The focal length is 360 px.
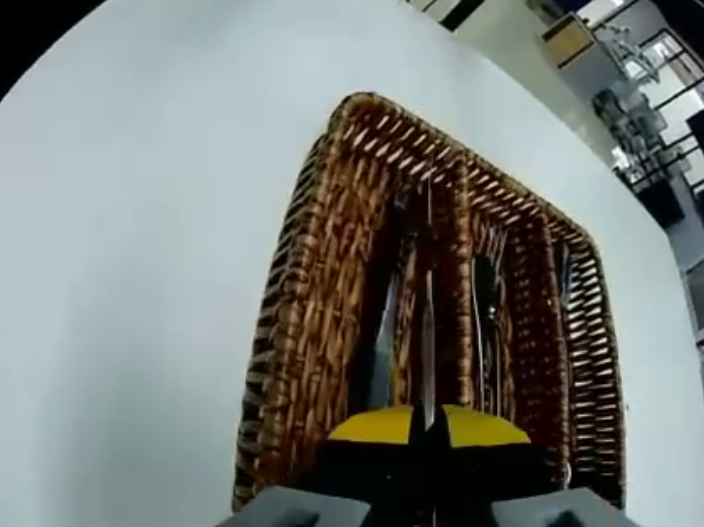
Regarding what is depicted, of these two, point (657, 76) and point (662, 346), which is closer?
point (662, 346)

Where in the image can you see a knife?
[425, 334]

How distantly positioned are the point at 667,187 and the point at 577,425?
4349 millimetres

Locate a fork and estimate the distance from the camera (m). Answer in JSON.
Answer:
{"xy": [488, 309], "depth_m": 0.240}

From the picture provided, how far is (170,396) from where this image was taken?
0.14 meters

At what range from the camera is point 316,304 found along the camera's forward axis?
190 millimetres

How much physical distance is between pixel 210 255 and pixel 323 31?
257 millimetres

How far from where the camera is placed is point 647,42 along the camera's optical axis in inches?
129.30

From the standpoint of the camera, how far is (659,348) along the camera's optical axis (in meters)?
0.46

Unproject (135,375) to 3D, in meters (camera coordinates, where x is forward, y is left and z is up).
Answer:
(0.135, 0.102, -0.050)

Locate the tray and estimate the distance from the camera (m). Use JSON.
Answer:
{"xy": [306, 242], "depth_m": 0.166}

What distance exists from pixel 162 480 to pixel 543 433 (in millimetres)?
225

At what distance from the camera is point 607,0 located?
336.3 centimetres

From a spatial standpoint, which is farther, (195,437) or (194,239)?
(194,239)

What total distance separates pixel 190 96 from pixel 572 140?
0.65 m

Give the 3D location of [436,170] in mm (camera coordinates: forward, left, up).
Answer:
(235, -57, 65)

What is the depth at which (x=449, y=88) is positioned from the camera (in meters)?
0.37

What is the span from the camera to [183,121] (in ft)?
0.64

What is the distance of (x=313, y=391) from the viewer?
0.558ft

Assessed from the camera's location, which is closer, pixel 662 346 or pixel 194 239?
pixel 194 239
